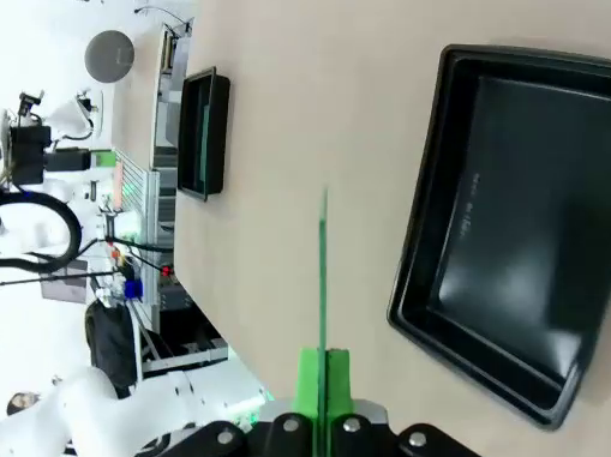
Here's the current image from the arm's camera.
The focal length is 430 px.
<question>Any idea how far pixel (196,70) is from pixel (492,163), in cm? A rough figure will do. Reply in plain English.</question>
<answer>The actual distance between pixel (196,70) and pixel (492,163) is close to 59 cm.</answer>
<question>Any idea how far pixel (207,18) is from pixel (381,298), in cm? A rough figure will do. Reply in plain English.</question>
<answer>The actual distance between pixel (207,18) and pixel (381,298) is close to 58 cm.</answer>
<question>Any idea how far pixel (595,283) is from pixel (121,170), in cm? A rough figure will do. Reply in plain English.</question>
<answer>The actual distance between pixel (595,283) and pixel (121,170) is close to 230 cm.</answer>
